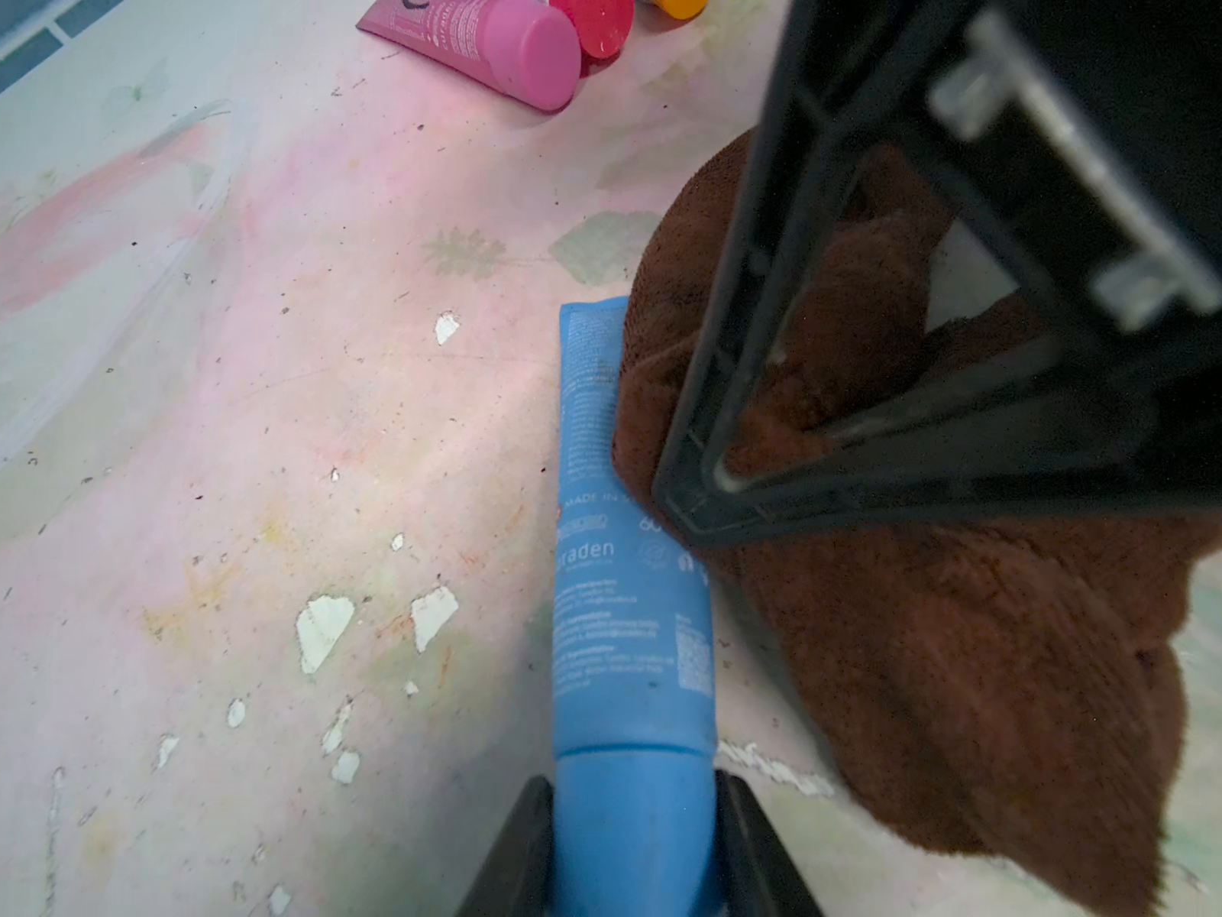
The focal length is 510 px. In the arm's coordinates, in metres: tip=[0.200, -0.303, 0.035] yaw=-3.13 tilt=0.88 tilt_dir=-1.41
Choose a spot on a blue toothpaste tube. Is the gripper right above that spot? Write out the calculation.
Blue toothpaste tube: at (621, 746)
Going straight down, the gripper lands at: (634, 779)
Error right in the image: about 0.001 m
Error up in the image: about 0.005 m
Image right, in the arm's axes = (cos(yaw), sin(yaw)) = (cos(-3.13), sin(-3.13)) = (-1.000, -0.012)
Image up, in the arm's axes = (-sin(yaw), cos(yaw)) = (0.012, -1.000)
Move = error right * image right + error up * image up = 0.001 * (-1.000, -0.012) + 0.005 * (0.012, -1.000) = (-0.001, -0.005) m
Target = tip + move = (0.200, -0.303) + (-0.001, -0.005) = (0.199, -0.308) m
Distance to move = sqrt((-0.001)^2 + (-0.005)^2) = 0.005 m
Lined up (within 0.02 m)? 0.005 < 0.02, so yes
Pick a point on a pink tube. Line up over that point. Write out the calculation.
Pink tube: at (509, 43)
Going straight down, the gripper lands at: (634, 779)
Error right in the image: about -0.043 m
Error up in the image: about 0.212 m
Image right, in the arm's axes = (cos(yaw), sin(yaw)) = (cos(-3.13), sin(-3.13)) = (-1.000, -0.012)
Image up, in the arm's axes = (-sin(yaw), cos(yaw)) = (0.012, -1.000)
Move = error right * image right + error up * image up = -0.043 * (-1.000, -0.012) + 0.212 * (0.012, -1.000) = (0.046, -0.211) m
Target = tip + move = (0.200, -0.303) + (0.046, -0.211) = (0.246, -0.514) m
Distance to move = sqrt(0.046^2 + (-0.211)^2) = 0.216 m
Lined up before the move (within 0.02 m)? 0.216 >= 0.02, so no
